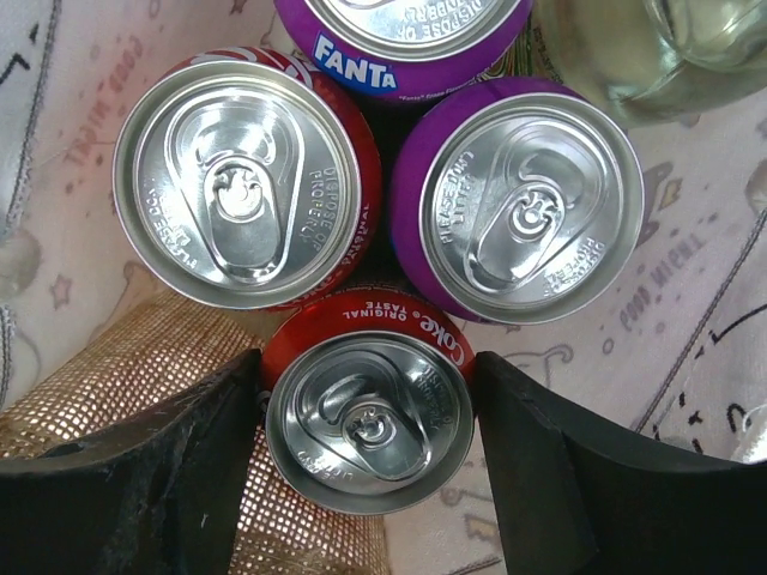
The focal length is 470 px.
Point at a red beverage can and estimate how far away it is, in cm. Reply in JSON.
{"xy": [366, 371], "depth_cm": 11.4}
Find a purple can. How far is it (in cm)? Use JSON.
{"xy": [396, 50], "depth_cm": 10.3}
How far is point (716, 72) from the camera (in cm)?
9.9
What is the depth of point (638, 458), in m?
0.065
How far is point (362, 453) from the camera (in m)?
0.113
